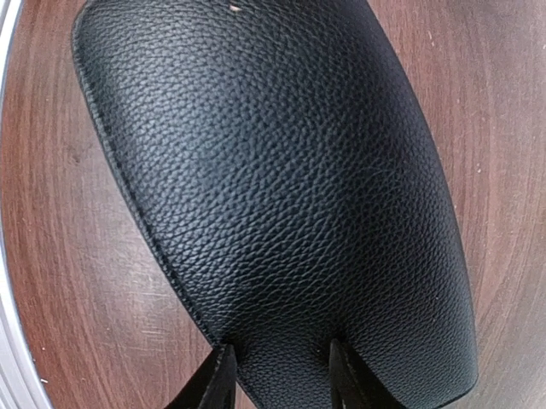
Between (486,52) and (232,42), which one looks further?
(486,52)

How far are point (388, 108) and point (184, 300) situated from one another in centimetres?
8.7

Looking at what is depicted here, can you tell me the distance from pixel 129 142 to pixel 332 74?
62 millimetres

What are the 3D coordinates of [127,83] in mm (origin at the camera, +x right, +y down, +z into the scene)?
(-44, -35, 72)

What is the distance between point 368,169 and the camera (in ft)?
0.270

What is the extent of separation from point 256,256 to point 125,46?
0.075 m

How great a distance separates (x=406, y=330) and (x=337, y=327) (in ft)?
0.093

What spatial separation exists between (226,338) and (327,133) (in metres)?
0.072

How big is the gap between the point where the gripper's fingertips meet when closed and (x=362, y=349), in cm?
2.9

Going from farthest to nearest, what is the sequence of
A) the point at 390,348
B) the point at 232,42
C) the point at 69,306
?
the point at 69,306, the point at 390,348, the point at 232,42

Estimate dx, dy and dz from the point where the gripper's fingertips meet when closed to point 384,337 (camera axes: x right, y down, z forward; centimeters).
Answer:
(3.7, -0.5, 0.1)

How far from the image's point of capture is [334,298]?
0.288 ft

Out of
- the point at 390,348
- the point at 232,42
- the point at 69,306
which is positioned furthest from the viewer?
the point at 69,306

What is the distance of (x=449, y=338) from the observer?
96mm

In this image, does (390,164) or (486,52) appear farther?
(486,52)

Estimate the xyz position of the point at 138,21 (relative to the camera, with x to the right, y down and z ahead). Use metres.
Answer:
(-0.042, -0.055, 0.069)

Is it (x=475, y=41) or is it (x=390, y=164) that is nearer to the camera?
(x=390, y=164)

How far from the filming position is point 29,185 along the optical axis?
0.344 feet

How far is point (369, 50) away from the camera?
0.250 ft

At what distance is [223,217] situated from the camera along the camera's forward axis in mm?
81

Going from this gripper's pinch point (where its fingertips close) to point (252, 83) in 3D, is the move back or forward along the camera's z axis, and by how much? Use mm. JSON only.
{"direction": "back", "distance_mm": 17}

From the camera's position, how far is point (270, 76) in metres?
0.075

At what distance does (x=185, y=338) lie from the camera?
0.119 metres

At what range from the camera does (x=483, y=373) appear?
0.453 ft

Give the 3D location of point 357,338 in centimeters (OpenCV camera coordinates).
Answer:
(2.8, 4.8, 9.2)

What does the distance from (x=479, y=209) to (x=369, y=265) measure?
8.0 centimetres

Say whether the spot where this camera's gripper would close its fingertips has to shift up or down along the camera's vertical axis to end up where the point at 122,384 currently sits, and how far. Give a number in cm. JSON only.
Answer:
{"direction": "down", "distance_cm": 4.6}
